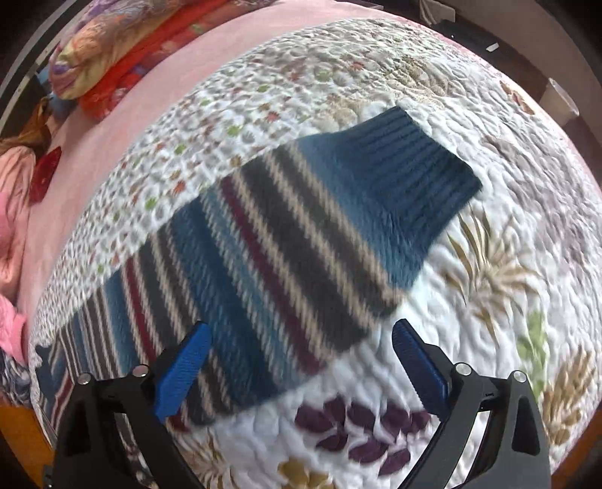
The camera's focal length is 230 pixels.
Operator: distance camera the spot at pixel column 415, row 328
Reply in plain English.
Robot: Looking through the camera, the spot at pixel column 415, row 328 is about 4.7 in away.
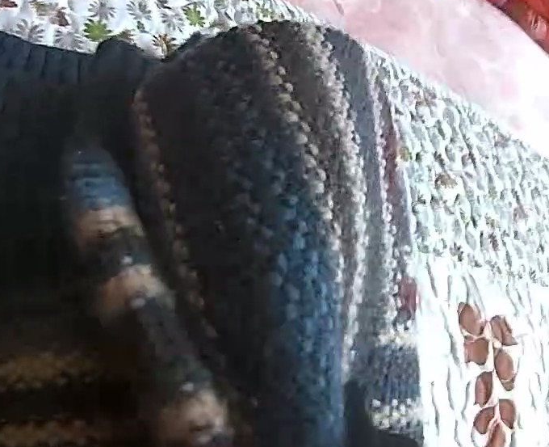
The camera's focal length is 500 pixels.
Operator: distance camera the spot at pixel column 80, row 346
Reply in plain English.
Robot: Looking through the camera, the spot at pixel column 80, row 346 is about 4.8 in away.
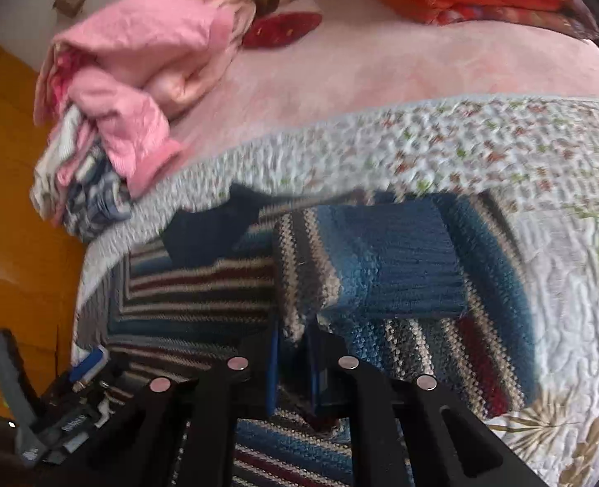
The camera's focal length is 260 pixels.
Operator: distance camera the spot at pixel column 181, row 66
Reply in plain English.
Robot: Looking through the camera, the spot at pixel column 181, row 66 is about 17.7 in away.
